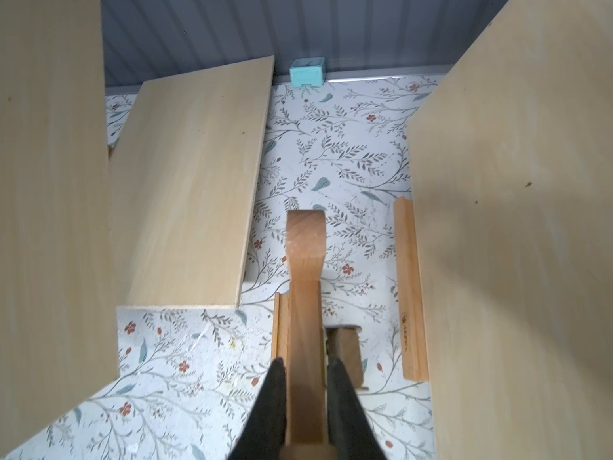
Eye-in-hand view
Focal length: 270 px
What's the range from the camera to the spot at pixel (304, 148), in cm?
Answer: 44.5 centimetres.
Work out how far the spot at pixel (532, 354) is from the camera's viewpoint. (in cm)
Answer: 17.6 centimetres.
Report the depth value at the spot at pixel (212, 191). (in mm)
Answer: 395 millimetres.
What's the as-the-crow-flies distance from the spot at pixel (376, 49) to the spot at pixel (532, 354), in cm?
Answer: 47.3 centimetres.
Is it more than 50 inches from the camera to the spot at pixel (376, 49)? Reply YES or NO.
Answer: NO.
